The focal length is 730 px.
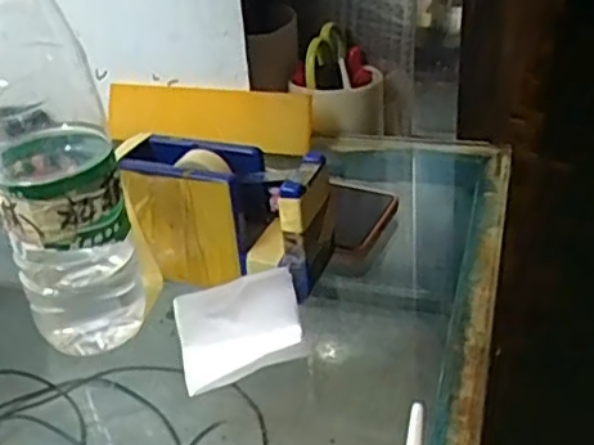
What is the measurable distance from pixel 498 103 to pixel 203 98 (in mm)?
767

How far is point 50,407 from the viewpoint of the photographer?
1.946ft

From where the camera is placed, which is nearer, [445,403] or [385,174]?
[445,403]

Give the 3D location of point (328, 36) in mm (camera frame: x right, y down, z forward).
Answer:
(28, -166, 647)

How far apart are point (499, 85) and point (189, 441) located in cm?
84.7

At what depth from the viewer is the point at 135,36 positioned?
616 mm

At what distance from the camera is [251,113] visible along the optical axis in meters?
0.61

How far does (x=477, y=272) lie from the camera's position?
45.4cm

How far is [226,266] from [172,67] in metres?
0.26

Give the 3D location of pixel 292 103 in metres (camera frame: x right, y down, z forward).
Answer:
(-0.004, -0.097, 0.594)

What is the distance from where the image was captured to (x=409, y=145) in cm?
60.4

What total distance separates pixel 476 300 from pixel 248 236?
5.49 inches

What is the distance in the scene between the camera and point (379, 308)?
0.69 meters

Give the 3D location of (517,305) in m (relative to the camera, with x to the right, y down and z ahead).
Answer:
(0.469, 0.175, 1.592)

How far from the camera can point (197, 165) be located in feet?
1.38

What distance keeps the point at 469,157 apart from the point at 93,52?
0.34 m

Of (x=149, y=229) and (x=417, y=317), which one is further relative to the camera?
(x=417, y=317)

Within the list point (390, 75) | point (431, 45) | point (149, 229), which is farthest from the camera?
point (431, 45)

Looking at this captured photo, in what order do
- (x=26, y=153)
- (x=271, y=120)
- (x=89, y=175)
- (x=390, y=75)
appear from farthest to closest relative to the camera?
(x=390, y=75), (x=271, y=120), (x=26, y=153), (x=89, y=175)

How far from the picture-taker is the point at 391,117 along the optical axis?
68.7cm

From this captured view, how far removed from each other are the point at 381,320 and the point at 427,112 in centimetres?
20.1

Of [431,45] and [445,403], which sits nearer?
[445,403]

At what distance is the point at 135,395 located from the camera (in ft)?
2.04
